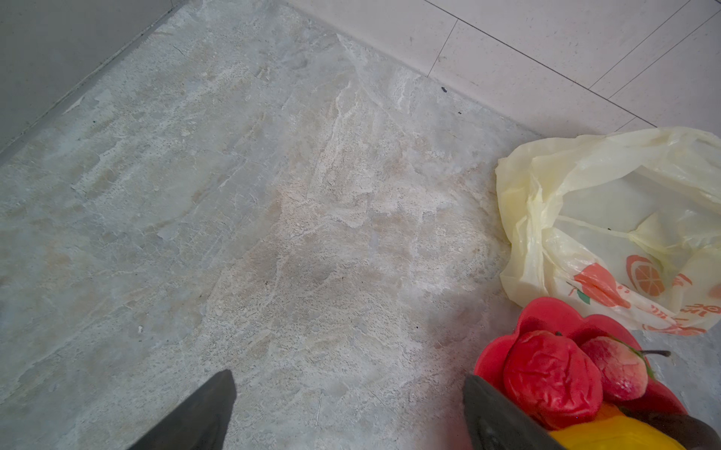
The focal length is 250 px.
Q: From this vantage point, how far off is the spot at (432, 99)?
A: Roughly 38.6 cm.
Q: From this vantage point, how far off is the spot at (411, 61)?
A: Roughly 41.1 cm.
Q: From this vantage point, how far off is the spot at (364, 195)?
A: Roughly 29.1 cm.
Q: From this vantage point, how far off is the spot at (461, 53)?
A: Roughly 40.5 cm.
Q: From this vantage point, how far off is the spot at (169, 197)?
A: Roughly 23.6 cm.
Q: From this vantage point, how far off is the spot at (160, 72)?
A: Roughly 28.3 cm.
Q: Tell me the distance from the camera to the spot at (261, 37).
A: Roughly 34.1 cm.
